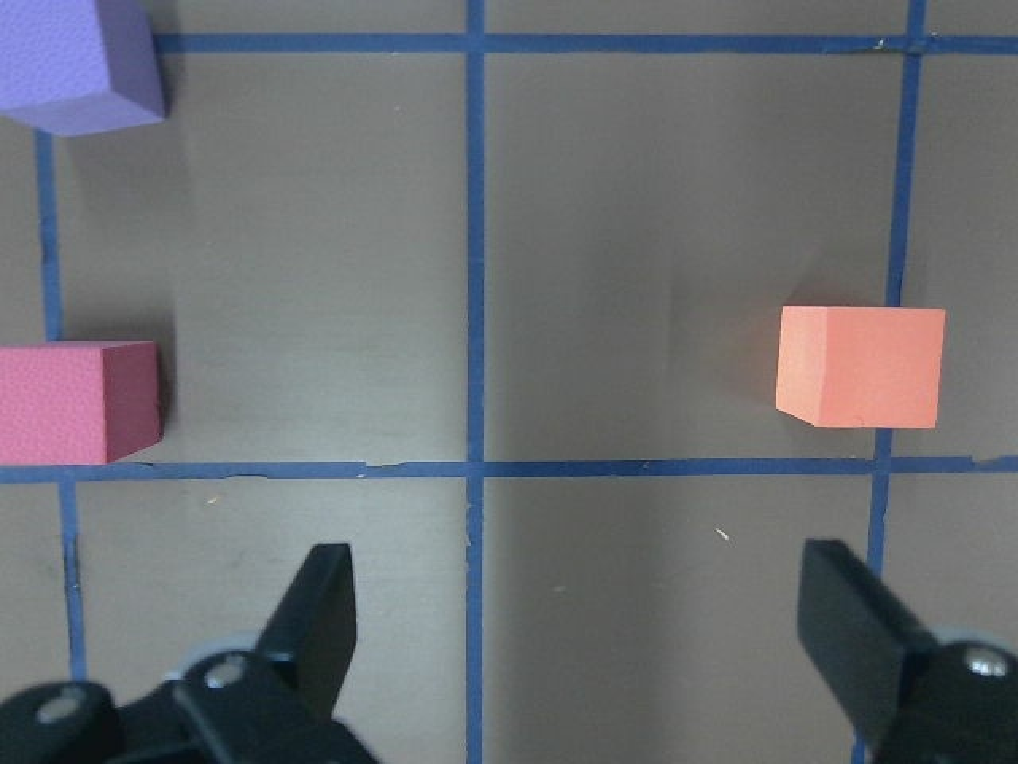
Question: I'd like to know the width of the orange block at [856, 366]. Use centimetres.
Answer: Around 8.2 centimetres

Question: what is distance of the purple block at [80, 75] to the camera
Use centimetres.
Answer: Around 34.5 centimetres

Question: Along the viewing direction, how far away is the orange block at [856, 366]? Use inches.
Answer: Around 14.7 inches

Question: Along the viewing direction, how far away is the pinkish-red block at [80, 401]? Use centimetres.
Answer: Around 36.7 centimetres

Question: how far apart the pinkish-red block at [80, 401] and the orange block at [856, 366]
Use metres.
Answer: Around 0.387 metres

